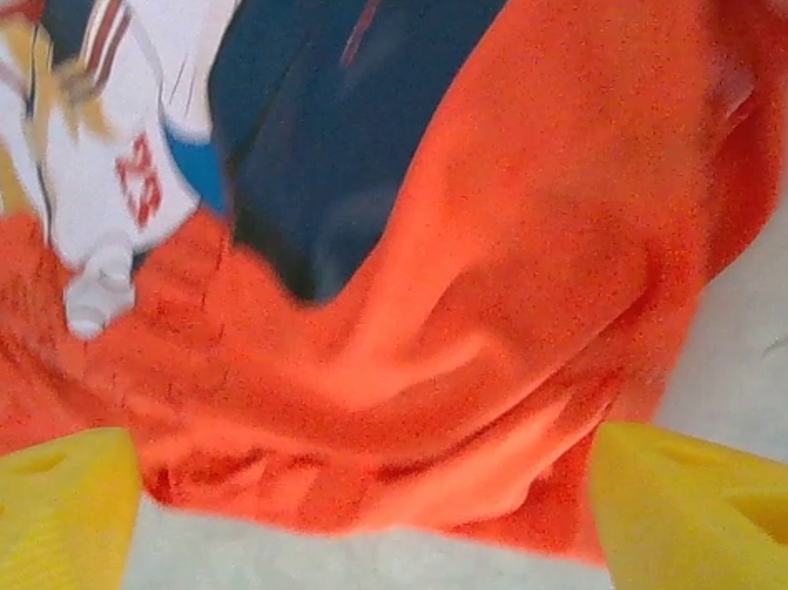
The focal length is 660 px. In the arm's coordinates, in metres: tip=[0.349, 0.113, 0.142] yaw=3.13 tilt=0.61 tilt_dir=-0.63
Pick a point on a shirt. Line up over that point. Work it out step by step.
Shirt: at (559, 230)
Going straight down, the gripper lands at: (536, 306)
Offset right in the picture ~ 0.005 m
Offset up in the picture ~ 0.020 m
Picture right, in the arm's axes = (cos(yaw), sin(yaw)) = (cos(3.13), sin(3.13)) = (-1.000, 0.012)
Picture up, in the arm's axes = (-sin(yaw), cos(yaw)) = (-0.012, -1.000)
Move = offset right * picture right + offset up * picture up = 0.005 * (-1.000, 0.012) + 0.020 * (-0.012, -1.000) = (-0.005, -0.020) m
Goal = tip + move = (0.349, 0.113) + (-0.005, -0.020) = (0.344, 0.093) m
Length of the move = sqrt((-0.005)**2 + (-0.020)**2) = 0.021 m
Already lined up (within 0.02 m)? 0.021 >= 0.02, so no
